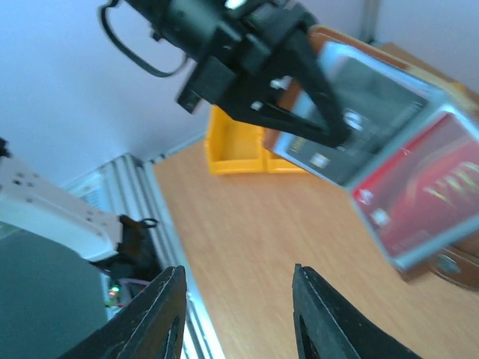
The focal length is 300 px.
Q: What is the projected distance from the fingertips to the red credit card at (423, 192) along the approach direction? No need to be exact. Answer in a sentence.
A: The approach-axis offset between the TCP and the red credit card at (423, 192) is 8 cm.
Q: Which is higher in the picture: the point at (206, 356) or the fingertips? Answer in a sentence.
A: The fingertips are higher in the picture.
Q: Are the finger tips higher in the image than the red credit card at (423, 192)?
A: No.
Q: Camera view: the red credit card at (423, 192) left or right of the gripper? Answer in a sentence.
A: To bring the tool in line with the red credit card at (423, 192), nudge it right.
